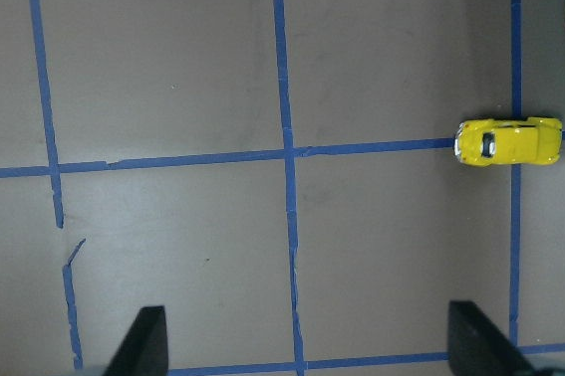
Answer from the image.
In the end effector frame, the vertical misalignment between the approach axis and the car near 483,141 is 3.0 centimetres up.
The off-center distance of the car near 483,141 from the gripper centerline is 19.3 centimetres to the right.
The along-axis distance from the fingertips to the car near 483,141 works out to 29.3 centimetres.
